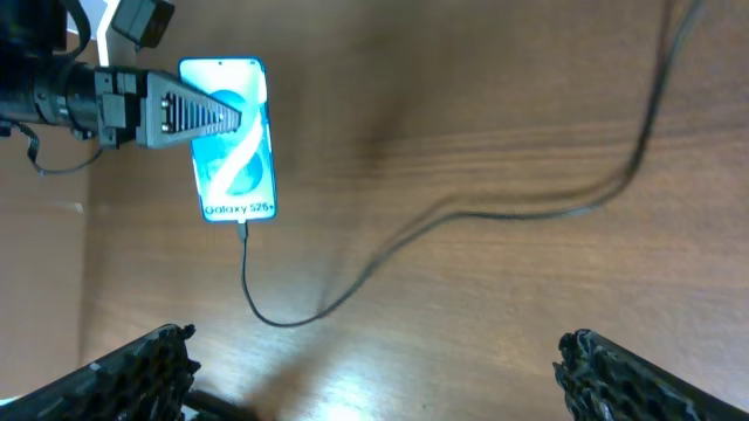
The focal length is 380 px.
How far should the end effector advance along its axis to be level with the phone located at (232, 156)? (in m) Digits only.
0.287
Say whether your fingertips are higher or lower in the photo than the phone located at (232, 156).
lower
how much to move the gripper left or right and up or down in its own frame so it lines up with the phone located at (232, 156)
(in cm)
13.8 to the left, then 3.5 down
